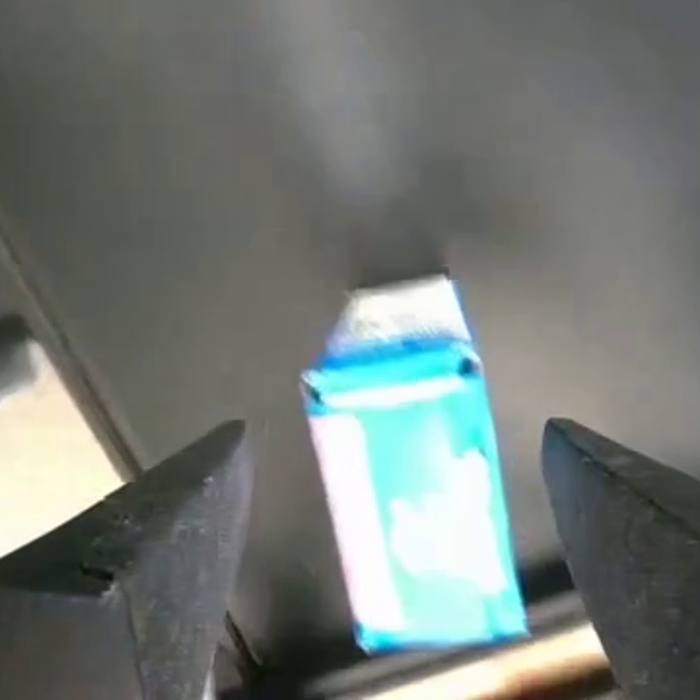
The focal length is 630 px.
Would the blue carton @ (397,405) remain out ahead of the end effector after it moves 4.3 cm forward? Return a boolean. false
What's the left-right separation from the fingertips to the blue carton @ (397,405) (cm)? 0.1 to the left
